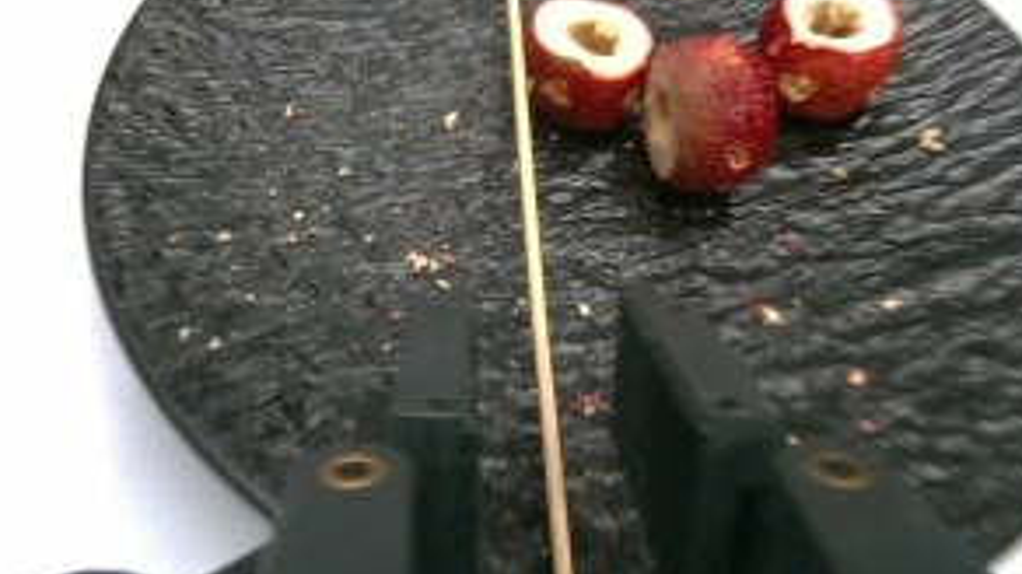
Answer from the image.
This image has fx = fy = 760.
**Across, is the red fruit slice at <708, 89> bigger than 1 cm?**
Yes.

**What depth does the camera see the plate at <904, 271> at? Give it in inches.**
6.0 in.

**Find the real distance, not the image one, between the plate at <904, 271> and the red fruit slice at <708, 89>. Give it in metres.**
0.056 m.

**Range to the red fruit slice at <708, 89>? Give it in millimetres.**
145 mm.

